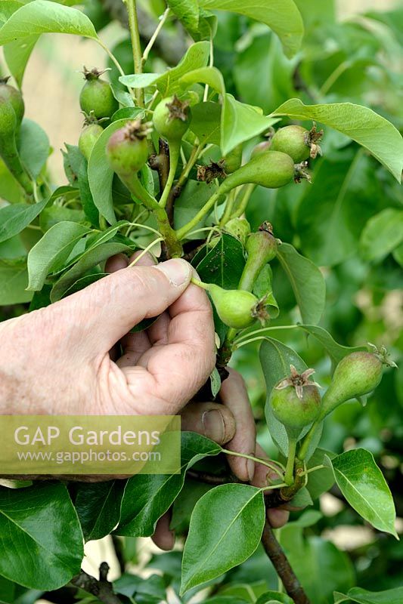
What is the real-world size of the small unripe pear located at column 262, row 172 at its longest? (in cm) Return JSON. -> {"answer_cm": 4}
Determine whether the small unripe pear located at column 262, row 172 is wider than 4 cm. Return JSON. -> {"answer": false}
